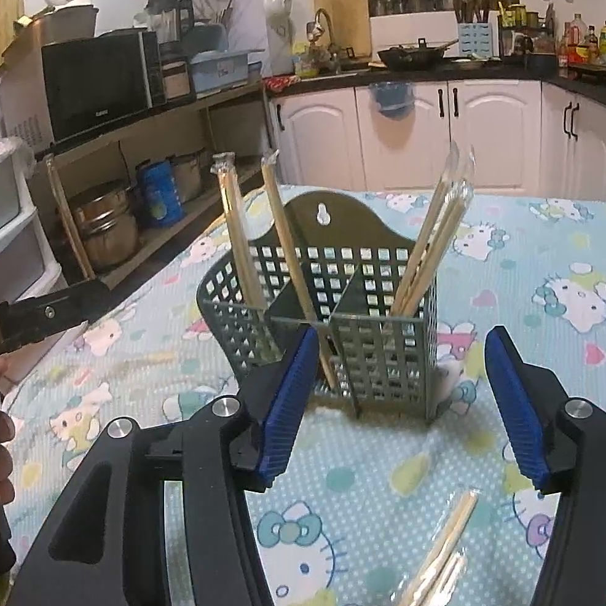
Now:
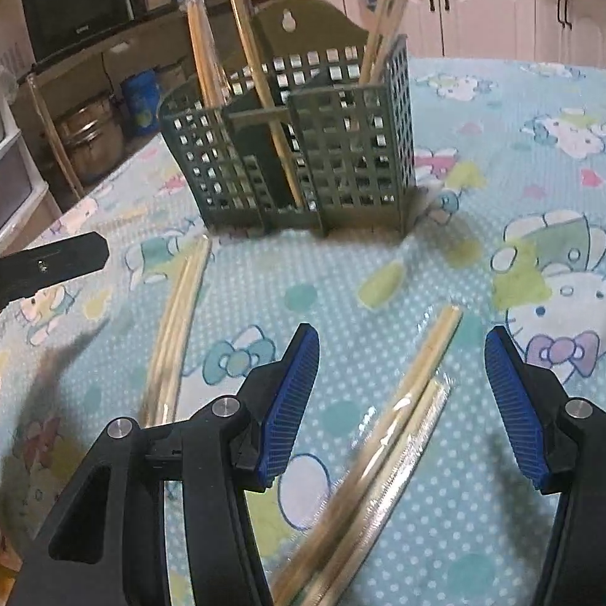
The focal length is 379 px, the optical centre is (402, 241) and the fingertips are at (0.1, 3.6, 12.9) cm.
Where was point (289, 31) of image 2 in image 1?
[324, 224]
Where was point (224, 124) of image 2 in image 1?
[266, 323]
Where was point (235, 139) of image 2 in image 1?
[276, 337]
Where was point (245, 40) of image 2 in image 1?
[280, 230]
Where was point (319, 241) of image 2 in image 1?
[353, 424]
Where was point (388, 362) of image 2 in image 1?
[418, 538]
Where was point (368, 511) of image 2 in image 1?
out of view
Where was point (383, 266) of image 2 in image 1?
[411, 456]
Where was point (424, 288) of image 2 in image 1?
[446, 474]
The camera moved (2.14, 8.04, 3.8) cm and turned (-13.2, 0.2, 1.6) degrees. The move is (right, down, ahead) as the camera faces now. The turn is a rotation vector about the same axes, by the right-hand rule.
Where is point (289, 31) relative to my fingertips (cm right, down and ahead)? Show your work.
Match in image 1: (324, 224)
Lens distortion: too large to triangulate
Estimated depth: about 24.2 cm
Right of the camera: about -8.4 cm
Down from the camera: about -15.7 cm
Offset = (right, down, depth) - fingertips = (-8.4, -15.7, 24.2) - (0.1, 3.6, 12.9) = (-8.5, -19.3, 11.3) cm
Between the fingers? no
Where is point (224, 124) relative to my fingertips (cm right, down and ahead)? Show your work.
Match in image 1: (266, 323)
Lens distortion: too large to triangulate
Estimated depth: about 22.0 cm
Right of the camera: about -11.6 cm
Down from the camera: about -7.7 cm
Offset = (right, down, depth) - fingertips = (-11.6, -7.7, 22.0) - (0.1, 3.6, 12.9) = (-11.7, -11.3, 9.1) cm
Between the fingers? no
